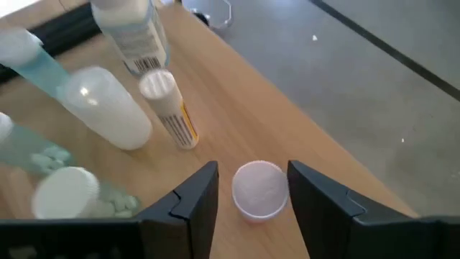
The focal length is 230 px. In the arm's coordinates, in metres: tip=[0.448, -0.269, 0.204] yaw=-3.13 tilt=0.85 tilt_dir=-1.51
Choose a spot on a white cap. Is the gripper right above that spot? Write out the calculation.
White cap: pixel (259, 188)
Going straight down, the gripper lands at: (257, 169)
Offset right in the image ≈ 0.001 m
Offset up in the image ≈ -0.010 m
Image right, in the arm's axes = (cos(yaw), sin(yaw)) = (cos(-3.13), sin(-3.13)) = (-1.000, -0.012)
Image up, in the arm's axes = (-sin(yaw), cos(yaw)) = (0.012, -1.000)
Move = offset right × image right + offset up × image up = 0.001 × (-1.000, -0.012) + (-0.010) × (0.012, -1.000) = (-0.001, 0.010) m
Goal = tip + move = (0.448, -0.269) + (-0.001, 0.010) = (0.447, -0.259) m
Length of the move = √((-0.001)² + 0.010²) = 0.010 m
Lined up (within 0.02 m)? 0.010 < 0.02, so yes
